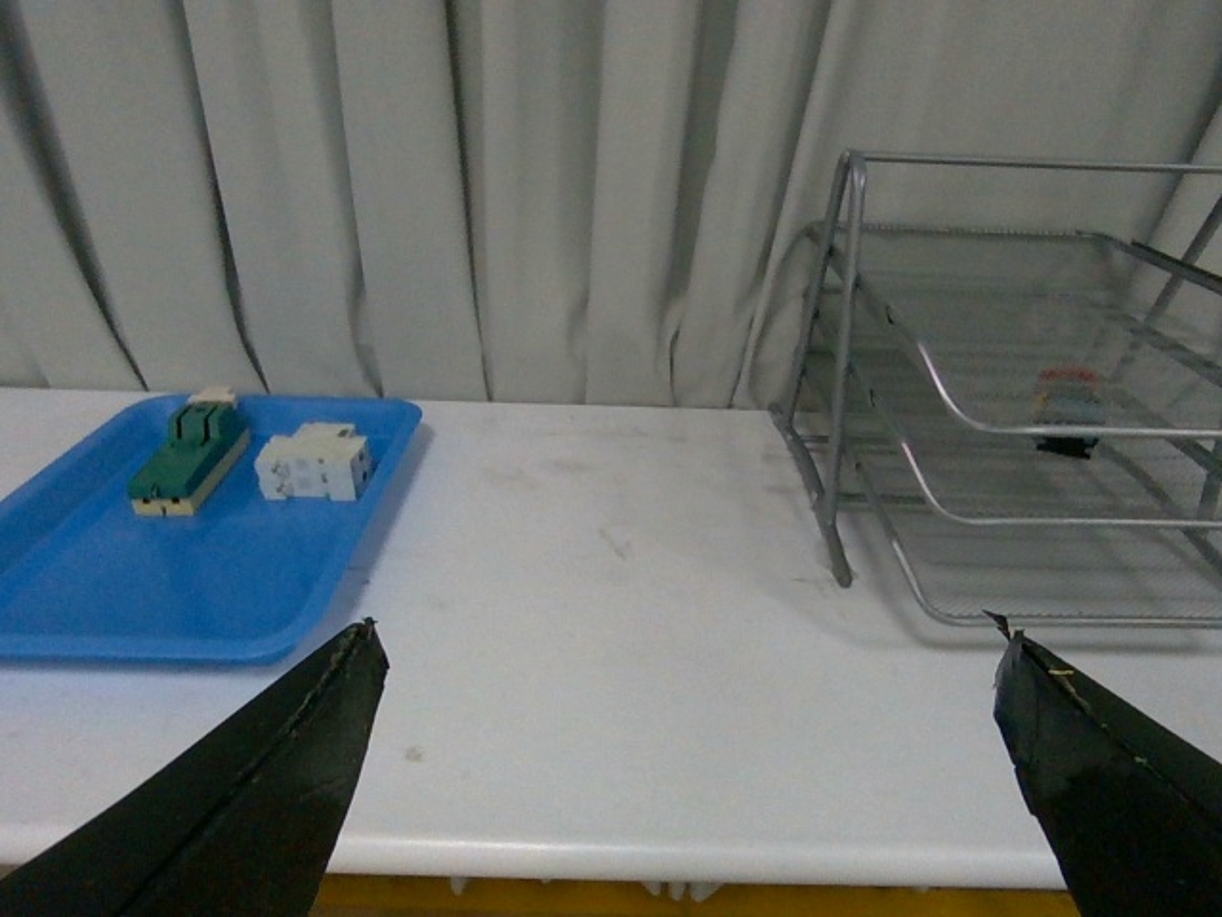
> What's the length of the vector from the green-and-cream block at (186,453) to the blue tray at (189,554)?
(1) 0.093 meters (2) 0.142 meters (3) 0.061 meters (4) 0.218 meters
1
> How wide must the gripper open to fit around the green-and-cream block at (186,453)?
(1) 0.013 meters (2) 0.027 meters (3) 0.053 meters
3
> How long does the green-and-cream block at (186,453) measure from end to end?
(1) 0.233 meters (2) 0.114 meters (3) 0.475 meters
2
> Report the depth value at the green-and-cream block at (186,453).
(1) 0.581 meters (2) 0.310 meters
1
